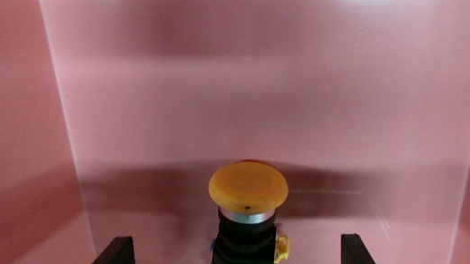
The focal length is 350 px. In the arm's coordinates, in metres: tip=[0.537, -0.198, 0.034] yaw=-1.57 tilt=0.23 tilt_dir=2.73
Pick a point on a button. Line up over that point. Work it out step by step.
Button: pixel (243, 237)
Going straight down, the gripper lands at: (241, 229)
Offset right in the picture ≈ 0.000 m
Offset up in the picture ≈ -0.005 m
Picture right, in the arm's axes = (cos(yaw), sin(yaw)) = (cos(-1.57), sin(-1.57)) = (0.001, -1.000)
Picture up, in the arm's axes = (-sin(yaw), cos(yaw)) = (1.000, 0.001)
Move = offset right × picture right + offset up × picture up = 0.000 × (0.001, -1.000) + (-0.005) × (1.000, 0.001) = (-0.005, 0.000) m
New position = tip + move = (0.537, -0.198) + (-0.005, 0.000) = (0.532, -0.198) m
Length of the move = √((-0.005)² + 0.000²) = 0.005 m
Already lined up (within 0.02 m)? 0.005 < 0.02, so yes
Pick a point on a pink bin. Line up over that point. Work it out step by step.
Pink bin: pixel (269, 60)
Going straight down, the gripper lands at: (241, 229)
Offset right in the picture ≈ 0.012 m
Offset up in the picture ≈ 0.080 m
Picture right, in the arm's axes = (cos(yaw), sin(yaw)) = (cos(-1.57), sin(-1.57)) = (0.001, -1.000)
Picture up, in the arm's axes = (-sin(yaw), cos(yaw)) = (1.000, 0.001)
Move = offset right × picture right + offset up × picture up = 0.012 × (0.001, -1.000) + 0.080 × (1.000, 0.001) = (0.080, -0.012) m
New position = tip + move = (0.537, -0.198) + (0.080, -0.012) = (0.617, -0.210) m
Length of the move = √(0.080² + (-0.012)²) = 0.081 m
Already lined up (within 0.02 m)? 0.081 ≥ 0.02, so no
